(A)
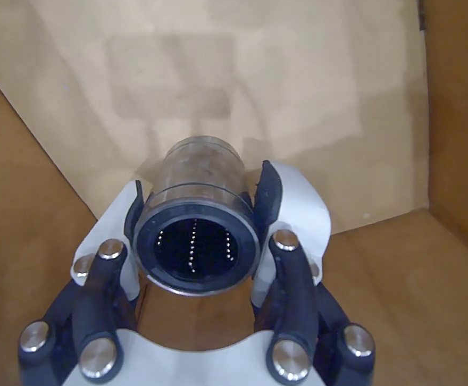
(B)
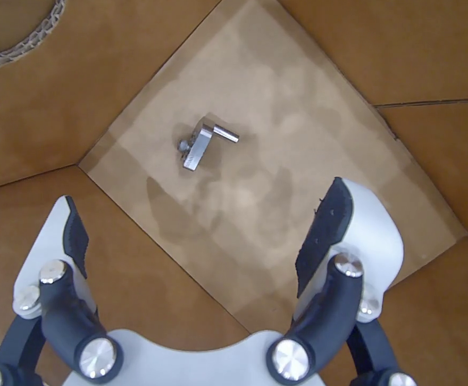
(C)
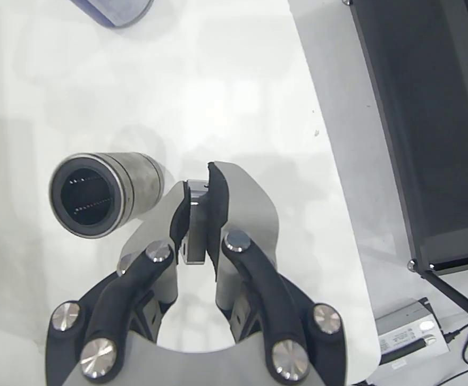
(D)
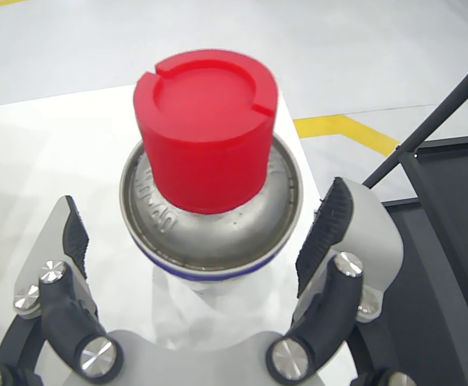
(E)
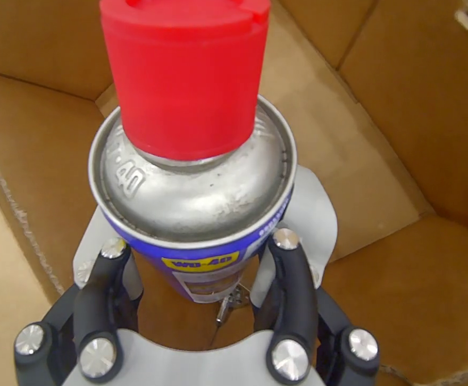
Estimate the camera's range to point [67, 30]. 180 mm.
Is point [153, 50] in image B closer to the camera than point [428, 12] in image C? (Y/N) Y.
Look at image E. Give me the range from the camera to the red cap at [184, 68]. 44 mm.
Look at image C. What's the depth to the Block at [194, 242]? 123 mm.
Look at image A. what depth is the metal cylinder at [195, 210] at 90 mm.
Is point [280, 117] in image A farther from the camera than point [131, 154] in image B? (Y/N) N.
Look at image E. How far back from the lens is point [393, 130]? 201 mm.
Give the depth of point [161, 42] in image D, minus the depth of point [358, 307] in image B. 1227 mm.
